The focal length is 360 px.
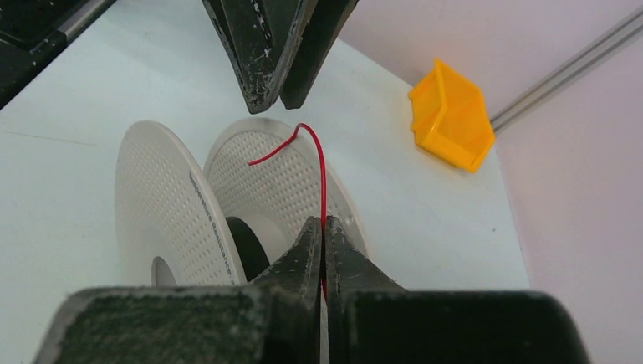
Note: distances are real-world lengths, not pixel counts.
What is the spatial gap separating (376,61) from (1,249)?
0.670m

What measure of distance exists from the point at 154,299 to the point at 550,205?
2.400ft

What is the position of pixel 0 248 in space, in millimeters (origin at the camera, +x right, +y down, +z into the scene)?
(-225, 47, 251)

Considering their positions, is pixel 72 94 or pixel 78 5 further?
pixel 78 5

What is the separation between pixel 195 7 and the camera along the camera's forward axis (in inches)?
19.22

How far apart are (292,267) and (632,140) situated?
68.5cm

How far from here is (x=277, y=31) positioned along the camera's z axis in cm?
17.7

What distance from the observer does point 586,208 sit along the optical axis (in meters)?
0.573

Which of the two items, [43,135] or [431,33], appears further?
[431,33]

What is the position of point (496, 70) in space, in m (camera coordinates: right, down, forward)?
(0.358, -0.228, 0.731)

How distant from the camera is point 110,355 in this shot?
31mm

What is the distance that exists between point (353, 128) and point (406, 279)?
23.1 centimetres

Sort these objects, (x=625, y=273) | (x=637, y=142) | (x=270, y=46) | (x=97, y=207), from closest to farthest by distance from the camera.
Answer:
1. (x=270, y=46)
2. (x=97, y=207)
3. (x=625, y=273)
4. (x=637, y=142)

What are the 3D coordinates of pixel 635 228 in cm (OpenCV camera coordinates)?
(44.8, 6.7, 50.2)

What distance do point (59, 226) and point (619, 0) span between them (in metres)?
0.852

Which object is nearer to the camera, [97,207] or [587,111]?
[97,207]

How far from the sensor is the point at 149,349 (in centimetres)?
3.1

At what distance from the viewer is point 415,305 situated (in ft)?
0.110

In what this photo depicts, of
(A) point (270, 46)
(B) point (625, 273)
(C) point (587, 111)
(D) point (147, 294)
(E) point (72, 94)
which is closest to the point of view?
(D) point (147, 294)

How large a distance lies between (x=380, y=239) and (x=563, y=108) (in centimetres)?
51.0

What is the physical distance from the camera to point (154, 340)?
0.104ft

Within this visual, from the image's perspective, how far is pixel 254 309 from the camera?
0.033 m

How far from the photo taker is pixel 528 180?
0.691 metres
